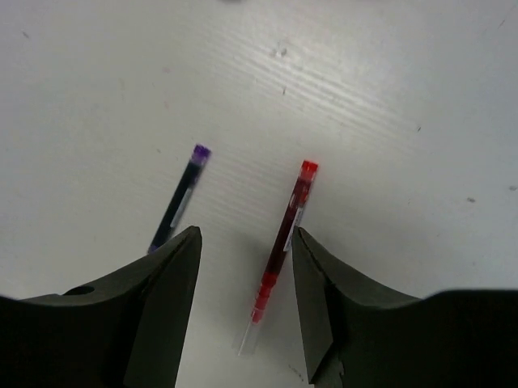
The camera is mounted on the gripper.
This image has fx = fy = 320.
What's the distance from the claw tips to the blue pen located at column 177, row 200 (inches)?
3.2 in
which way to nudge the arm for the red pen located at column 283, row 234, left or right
right
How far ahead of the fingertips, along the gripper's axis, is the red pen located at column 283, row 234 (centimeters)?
2.9 cm
